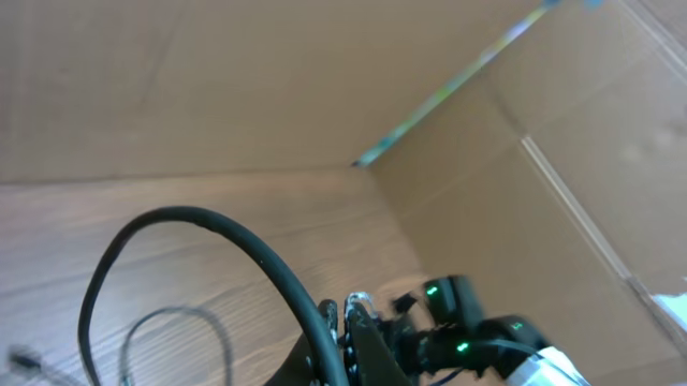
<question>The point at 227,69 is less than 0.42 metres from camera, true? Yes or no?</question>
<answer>no</answer>
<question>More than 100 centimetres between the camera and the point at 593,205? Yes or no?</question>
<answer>no</answer>
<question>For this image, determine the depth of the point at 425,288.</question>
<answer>~0.527 metres</answer>
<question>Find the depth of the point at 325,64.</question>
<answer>~0.644 metres</answer>
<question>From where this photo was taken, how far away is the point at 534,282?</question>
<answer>~0.897 metres</answer>
